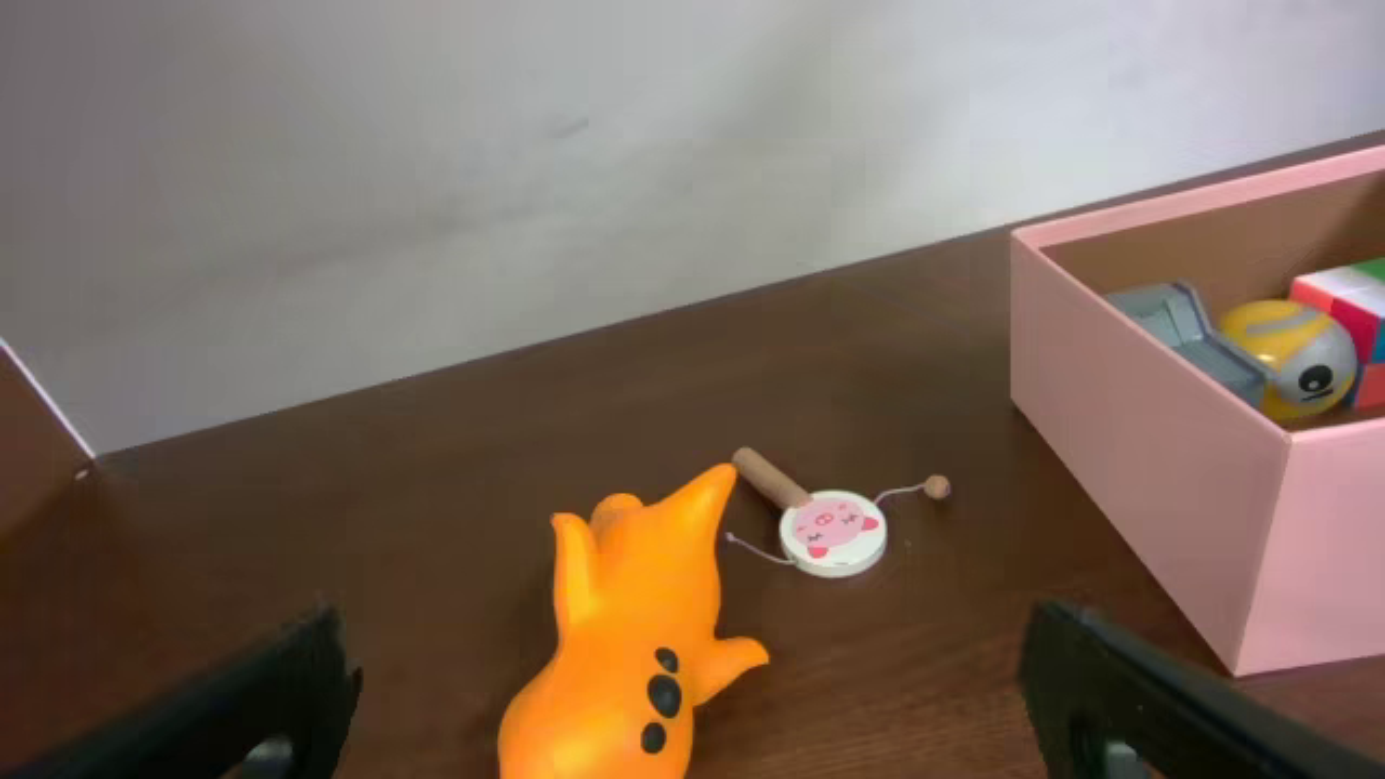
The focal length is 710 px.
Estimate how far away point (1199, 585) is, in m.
0.248
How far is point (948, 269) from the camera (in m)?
0.565
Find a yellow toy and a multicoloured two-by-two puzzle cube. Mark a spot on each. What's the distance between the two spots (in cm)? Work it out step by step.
Yellow toy: at (1290, 336), depth ~ 31.0 cm
Multicoloured two-by-two puzzle cube: at (1344, 291), depth ~ 32.8 cm
Offset in the image plane ~ 4.7 cm
Depth offset = 32.8 - 31.0 = 1.8 cm
Total distance = sqrt(offset in the image plane**2 + depth offset**2) = sqrt(4.7**2 + 1.8**2) = 5.0 cm
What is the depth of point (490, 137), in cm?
55.4
